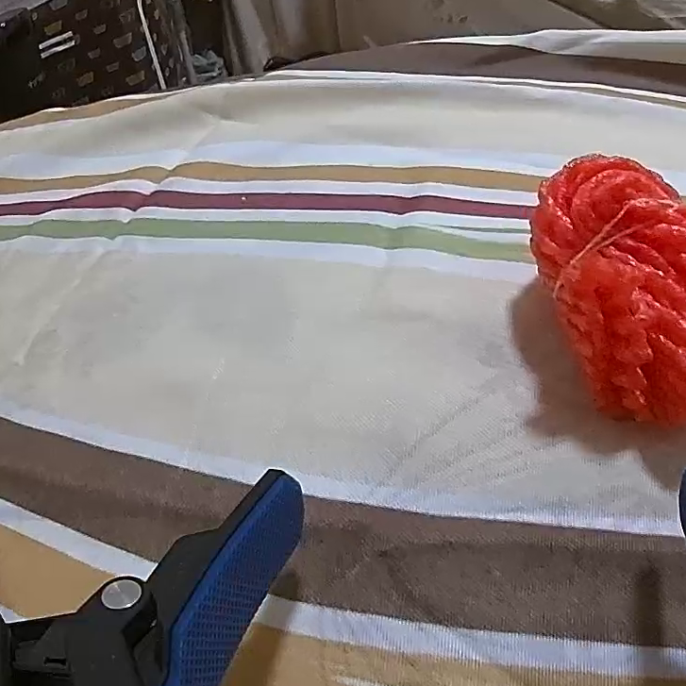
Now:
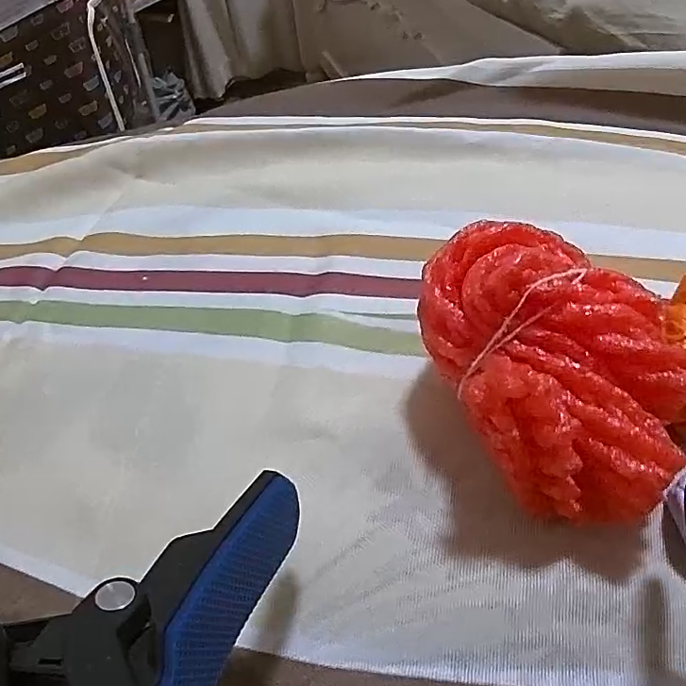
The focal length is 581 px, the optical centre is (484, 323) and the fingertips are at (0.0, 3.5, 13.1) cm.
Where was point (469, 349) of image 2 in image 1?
[570, 249]
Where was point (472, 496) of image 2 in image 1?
[560, 372]
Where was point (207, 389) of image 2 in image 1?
[307, 287]
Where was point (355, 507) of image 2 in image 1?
[456, 378]
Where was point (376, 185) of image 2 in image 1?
[458, 129]
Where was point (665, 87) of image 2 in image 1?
out of view
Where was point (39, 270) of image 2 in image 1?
[129, 194]
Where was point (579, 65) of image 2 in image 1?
[634, 38]
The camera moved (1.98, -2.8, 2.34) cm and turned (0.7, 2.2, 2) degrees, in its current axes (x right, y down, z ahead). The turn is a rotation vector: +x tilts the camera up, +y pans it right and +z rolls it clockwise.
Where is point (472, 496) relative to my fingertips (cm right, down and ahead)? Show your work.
Match in image 1: (560, 372)
Lens distortion: small
Without the rotation = (560, 372) rotated by (-0.7, -2.2, -2) degrees = (539, 377)
Shift in y = 377 - 496 = -119 px
Pixels from centre = 377 - 323 = 54 px
Depth = (focal length · move down - pixels from centre · move ahead) / shift = (581 · (-2.8) - 54 · 2.34) / (-119) = (-1626.8 - 126.36) / (-119) = -1753.16 / (-119) = 14.7 cm
Right of the camera ≈ -0.3 cm
Down from the camera ≈ 4.6 cm
Offset = (right, down, depth) - fingertips = (-0.3, 4.6, 14.7) - (0.0, 3.5, 13.1) = (-0.3, 1.1, 1.6) cm
Between the fingers? maybe
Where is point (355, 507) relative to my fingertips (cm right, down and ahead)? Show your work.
Match in image 1: (456, 378)
Lens distortion: too large to triangulate
Depth by eye ≈ 13.8 cm
Right of the camera ≈ -3.2 cm
Down from the camera ≈ 4.6 cm
Offset = (right, down, depth) - fingertips = (-3.2, 4.6, 13.8) - (0.0, 3.5, 13.1) = (-3.2, 1.1, 0.7) cm
Between the fingers? maybe
